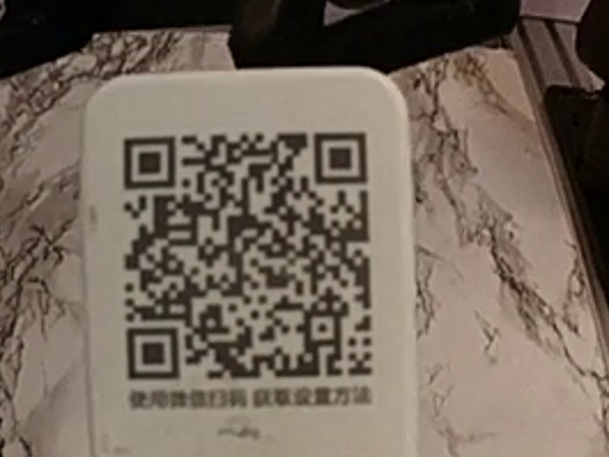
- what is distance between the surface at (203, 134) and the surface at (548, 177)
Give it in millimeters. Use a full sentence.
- The vector from the surface at (203, 134) to the surface at (548, 177) has a length of 462 mm.
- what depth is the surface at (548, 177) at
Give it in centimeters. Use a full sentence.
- Looking through the camera, the surface at (548, 177) is about 50.6 cm away.
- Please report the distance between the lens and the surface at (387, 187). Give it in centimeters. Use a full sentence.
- Along the camera's viewing axis, the surface at (387, 187) is 8.0 cm out.
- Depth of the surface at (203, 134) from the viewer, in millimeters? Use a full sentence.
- From the viewpoint of this photo, the surface at (203, 134) is 80 mm away.
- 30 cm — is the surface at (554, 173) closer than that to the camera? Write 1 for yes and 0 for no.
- 0
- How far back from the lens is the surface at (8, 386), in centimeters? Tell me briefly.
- The surface at (8, 386) sits 37.5 cm from the camera.
